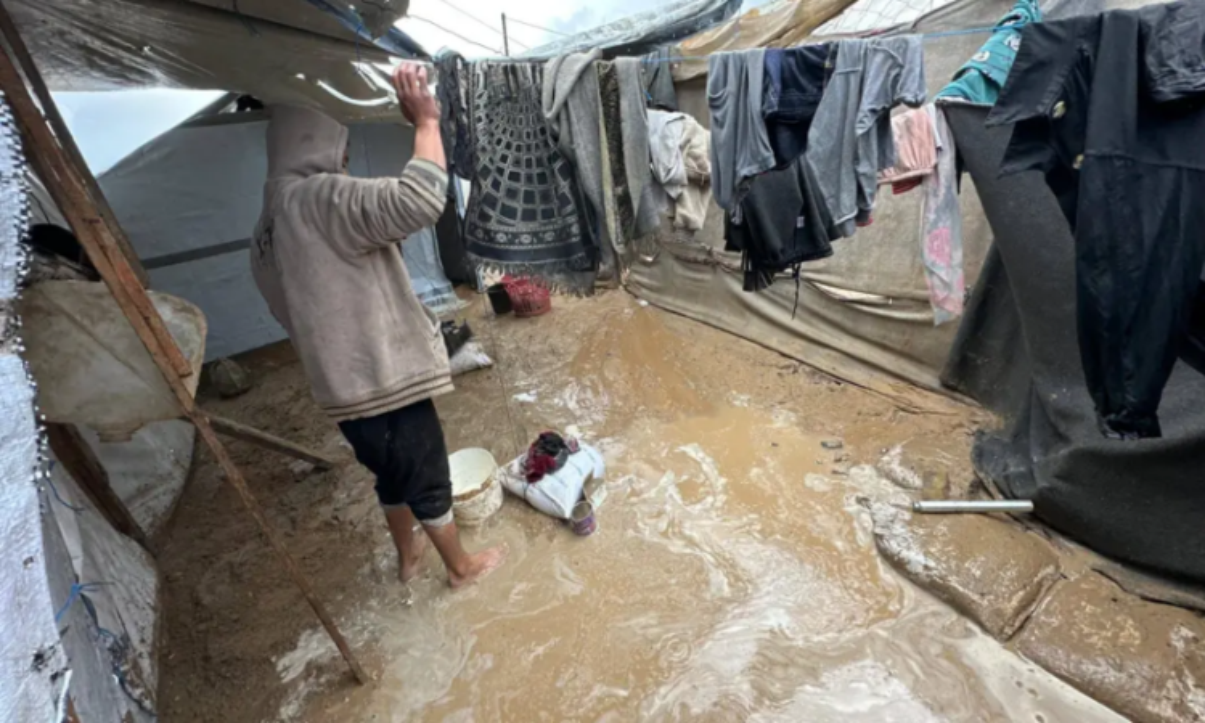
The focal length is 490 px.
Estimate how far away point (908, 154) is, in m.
2.102
